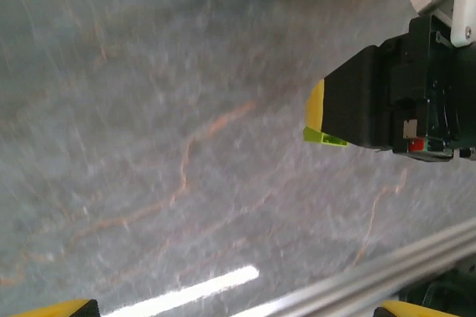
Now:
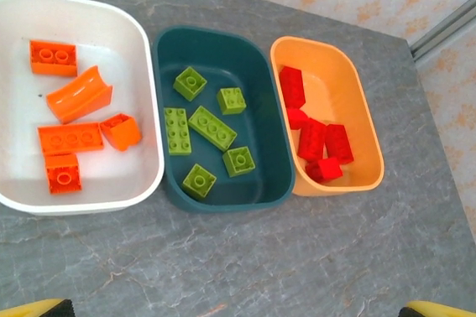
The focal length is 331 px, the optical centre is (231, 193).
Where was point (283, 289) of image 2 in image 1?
hidden
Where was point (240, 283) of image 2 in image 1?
[269, 82]
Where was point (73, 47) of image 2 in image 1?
out of view
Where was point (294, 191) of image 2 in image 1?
out of view
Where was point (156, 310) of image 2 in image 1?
[169, 105]
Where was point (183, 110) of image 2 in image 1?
out of view
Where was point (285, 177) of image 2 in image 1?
out of view
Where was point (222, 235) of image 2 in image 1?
[246, 16]
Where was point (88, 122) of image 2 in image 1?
out of view
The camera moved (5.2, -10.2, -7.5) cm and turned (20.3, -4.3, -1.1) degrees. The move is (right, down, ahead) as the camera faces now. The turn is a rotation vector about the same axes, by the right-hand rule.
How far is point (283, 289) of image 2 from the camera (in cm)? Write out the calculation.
Same point in image 1: hidden, so can't triangulate
Depth ≈ 43.3 cm
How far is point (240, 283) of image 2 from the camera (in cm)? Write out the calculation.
Same point in image 1: (269, 82)
Lens distortion: small
Corrected for the turn = (269, 82) rotated by (-20.3, 4.3, 1.1) degrees = (293, 204)
Parallax in y = 204 - 283 = -79 px
Pixels from centre = 204 - 193 = 11 px
Depth = (focal length × move down - pixels from centre × move ahead) / parallax = (331 × (-10.2) - 11 × (-7.5)) / (-79) = (-3376.2 - (-82.5)) / (-79) = -3293.7 / (-79) = 41.7 cm
